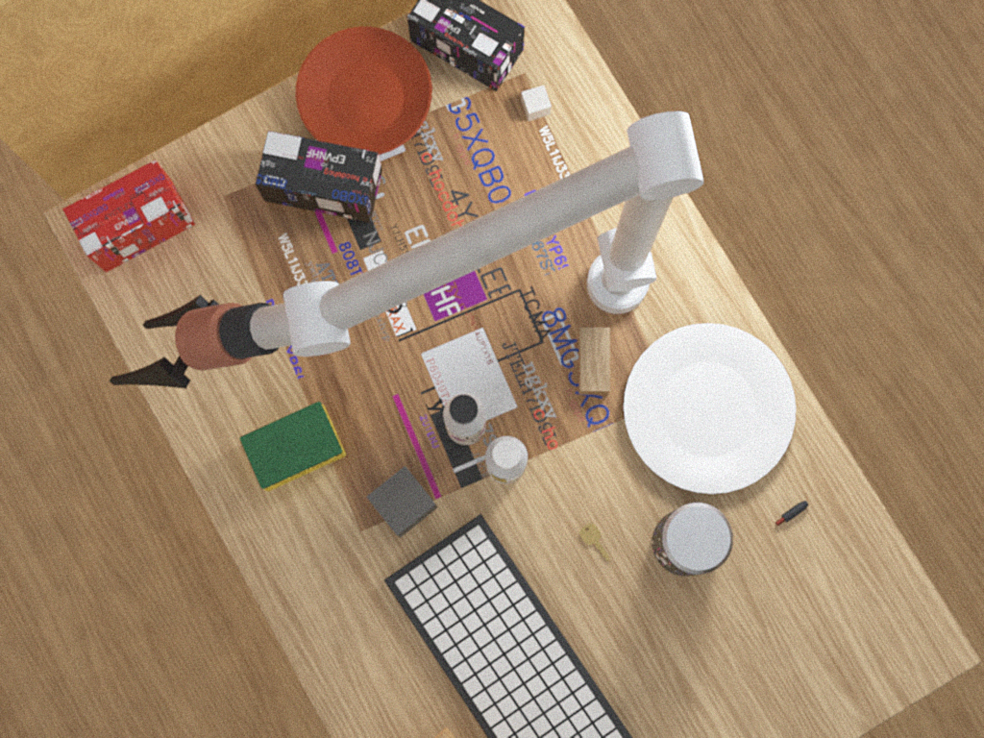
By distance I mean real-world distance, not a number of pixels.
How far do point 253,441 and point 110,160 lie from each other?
59.2 cm

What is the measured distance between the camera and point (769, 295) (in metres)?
2.574

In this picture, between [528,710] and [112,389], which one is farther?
[112,389]

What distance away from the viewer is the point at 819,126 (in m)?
2.628

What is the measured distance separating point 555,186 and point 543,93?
1.578 feet

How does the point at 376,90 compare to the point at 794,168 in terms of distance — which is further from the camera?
the point at 794,168

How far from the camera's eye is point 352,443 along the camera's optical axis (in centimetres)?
159.6

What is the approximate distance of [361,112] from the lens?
5.436 feet

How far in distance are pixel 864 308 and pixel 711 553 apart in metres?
1.229

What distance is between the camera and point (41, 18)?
1.528 m

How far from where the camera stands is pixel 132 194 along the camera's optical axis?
61.55 inches

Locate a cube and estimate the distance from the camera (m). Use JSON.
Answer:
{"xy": [535, 103], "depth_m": 1.634}

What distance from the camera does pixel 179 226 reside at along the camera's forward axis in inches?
63.58

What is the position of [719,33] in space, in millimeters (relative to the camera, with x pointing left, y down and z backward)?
(-427, -632, -2658)

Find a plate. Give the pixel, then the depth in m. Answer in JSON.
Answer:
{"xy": [709, 408], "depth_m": 1.598}

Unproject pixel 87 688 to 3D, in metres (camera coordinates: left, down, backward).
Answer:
(0.703, 0.556, -2.460)

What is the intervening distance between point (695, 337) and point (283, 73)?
2.472ft

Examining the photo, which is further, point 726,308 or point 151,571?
point 151,571

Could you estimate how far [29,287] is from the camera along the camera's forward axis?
8.461 ft
